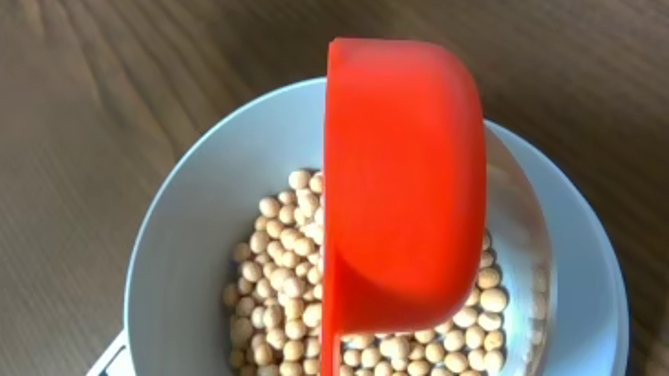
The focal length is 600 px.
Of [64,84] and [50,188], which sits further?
[64,84]

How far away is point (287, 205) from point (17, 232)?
0.187 m

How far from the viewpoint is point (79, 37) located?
342 millimetres

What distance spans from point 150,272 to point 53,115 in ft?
0.629

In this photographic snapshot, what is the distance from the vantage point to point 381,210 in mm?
101

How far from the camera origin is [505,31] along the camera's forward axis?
25.5 cm

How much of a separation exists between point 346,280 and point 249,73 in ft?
0.679

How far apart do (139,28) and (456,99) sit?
0.263m

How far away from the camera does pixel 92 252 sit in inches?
11.33

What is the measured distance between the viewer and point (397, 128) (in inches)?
4.09

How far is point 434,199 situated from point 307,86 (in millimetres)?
82

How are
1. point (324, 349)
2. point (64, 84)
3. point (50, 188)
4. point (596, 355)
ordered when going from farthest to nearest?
point (64, 84)
point (50, 188)
point (596, 355)
point (324, 349)

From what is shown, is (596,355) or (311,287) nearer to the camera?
(596,355)

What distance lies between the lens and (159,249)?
7.11 inches

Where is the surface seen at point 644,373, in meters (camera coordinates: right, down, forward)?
(0.103, 0.062, 0.195)

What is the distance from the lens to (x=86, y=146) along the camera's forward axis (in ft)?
1.023

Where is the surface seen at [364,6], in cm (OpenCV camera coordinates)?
(1.4, -8.4, 28.3)

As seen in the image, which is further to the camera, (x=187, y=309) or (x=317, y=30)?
(x=317, y=30)

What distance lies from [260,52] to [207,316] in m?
0.149

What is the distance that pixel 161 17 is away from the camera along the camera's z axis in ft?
1.065

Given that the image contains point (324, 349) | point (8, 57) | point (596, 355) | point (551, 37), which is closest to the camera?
point (324, 349)

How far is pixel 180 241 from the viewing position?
18.6 cm

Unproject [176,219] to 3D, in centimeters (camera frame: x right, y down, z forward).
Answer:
(-5.0, 1.0, 18.4)
